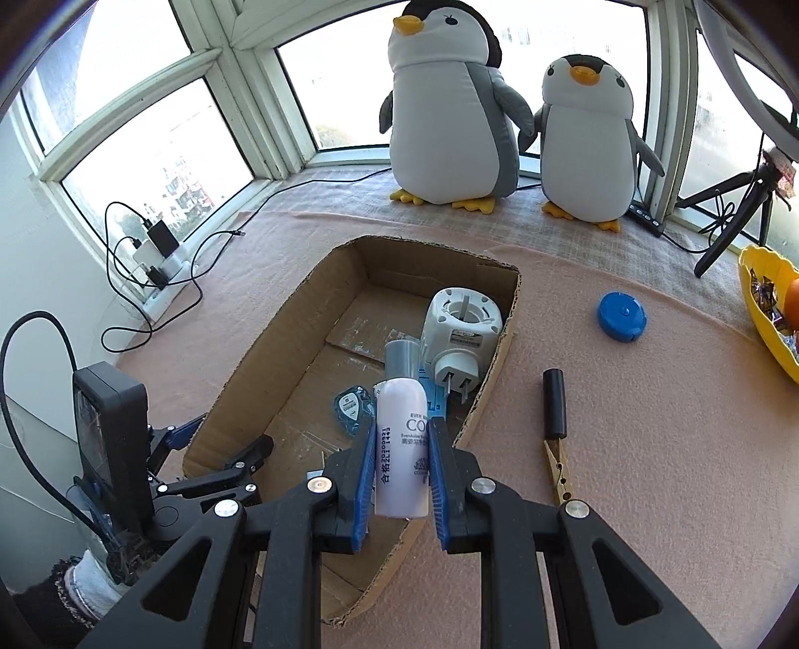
The z-distance from the camera to the pink cloth is 17cm.
The z-distance from the camera to the black-capped wooden clip is 19cm.
The z-distance from the camera to the white grey-capped lotion bottle is 11cm.
The z-distance from the camera to the blue round case is 22cm.
The white grey-capped lotion bottle is roughly 2cm across.
